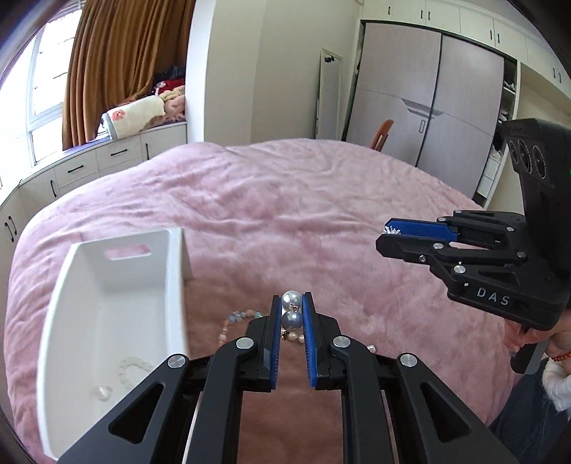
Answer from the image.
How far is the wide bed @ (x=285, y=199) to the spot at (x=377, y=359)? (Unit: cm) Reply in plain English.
40.9cm
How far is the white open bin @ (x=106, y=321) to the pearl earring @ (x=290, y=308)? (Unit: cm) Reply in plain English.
30.7cm
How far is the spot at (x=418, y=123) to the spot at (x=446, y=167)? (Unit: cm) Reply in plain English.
52.3cm
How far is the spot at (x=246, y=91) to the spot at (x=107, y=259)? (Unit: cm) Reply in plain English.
144.7cm
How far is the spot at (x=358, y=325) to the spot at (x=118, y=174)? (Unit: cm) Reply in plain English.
78.7cm
